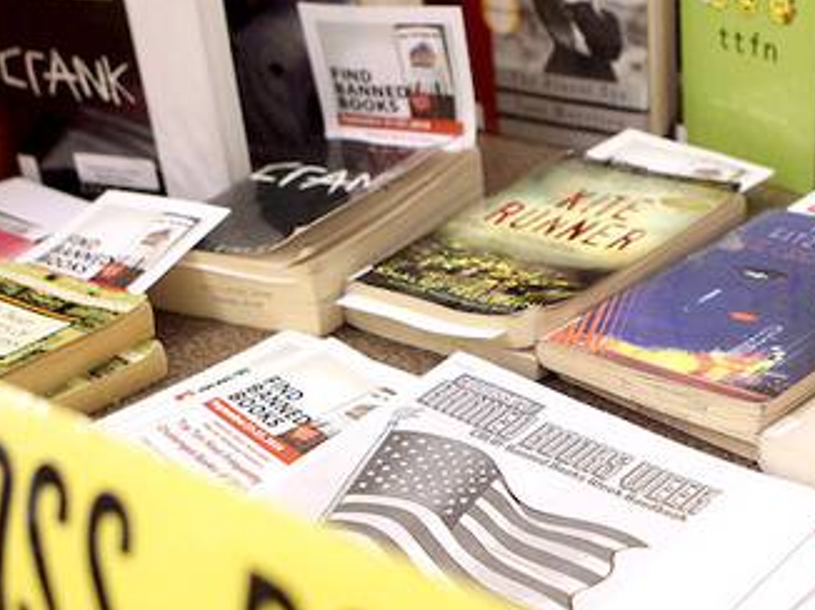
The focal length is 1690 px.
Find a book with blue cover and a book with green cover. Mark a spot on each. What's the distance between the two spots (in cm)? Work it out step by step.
Book with blue cover: at (758, 321), depth: about 76.3 cm
Book with green cover: at (538, 253), depth: about 84.1 cm
Difference in the image plane: about 11.0 cm
Depth difference = 84.1 - 76.3 = 7.8 cm
Distance = sqrt(difference in the image plane^2 + depth difference^2) = sqrt(11.0^2 + 7.8^2) = 13.5 cm
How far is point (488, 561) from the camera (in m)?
0.669
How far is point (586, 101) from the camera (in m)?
1.008
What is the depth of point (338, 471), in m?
0.719
